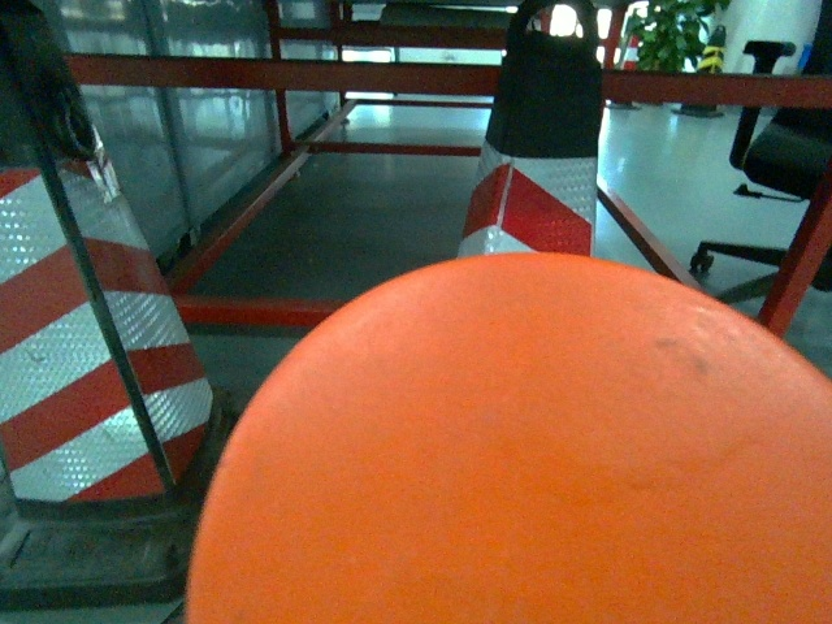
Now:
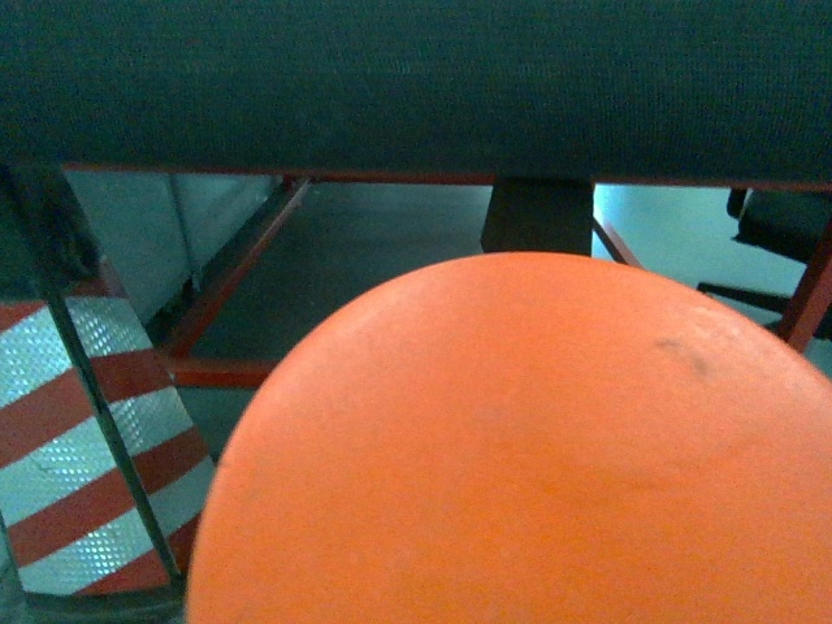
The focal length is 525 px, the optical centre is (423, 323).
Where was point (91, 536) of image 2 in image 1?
[85, 436]
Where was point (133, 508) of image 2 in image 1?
[128, 407]
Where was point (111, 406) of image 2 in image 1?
[106, 293]
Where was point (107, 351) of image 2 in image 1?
[103, 237]
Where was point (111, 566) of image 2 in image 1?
[104, 470]
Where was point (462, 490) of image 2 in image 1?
moved
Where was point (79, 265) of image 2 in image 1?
[75, 141]
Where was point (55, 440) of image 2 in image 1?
[48, 326]
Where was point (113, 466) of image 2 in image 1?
[108, 358]
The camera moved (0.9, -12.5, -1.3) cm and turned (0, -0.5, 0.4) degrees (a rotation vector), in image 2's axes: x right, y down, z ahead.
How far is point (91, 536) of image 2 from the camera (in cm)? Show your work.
Same point in image 1: (85, 436)
Lens distortion: small
Corrected for the turn = (85, 436) rotated by (0, 0.5, -0.4) degrees = (92, 438)
Shift in y = 438 - 536 = -98 px
Pixels from centre = 438 - 323 = 115 px
Depth = (focal length × move down - pixels from centre × move ahead) / shift = (525 × (-12.5) - 115 × (-1.3)) / (-98) = (-6562.5 - (-149.5)) / (-98) = -6413 / (-98) = 65.4 cm
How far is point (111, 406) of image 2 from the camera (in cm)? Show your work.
Same point in image 1: (106, 293)
Lens distortion: small
Corrected for the turn = (106, 293) rotated by (0, 0.5, -0.4) degrees = (112, 295)
Shift in y = 295 - 406 = -111 px
Pixels from centre = 295 - 323 = -28 px
Depth = (focal length × move down - pixels from centre × move ahead) / shift = (525 × (-12.5) - (-28) × (-1.3)) / (-111) = (-6562.5 - 36.4) / (-111) = -6598.9 / (-111) = 59.4 cm
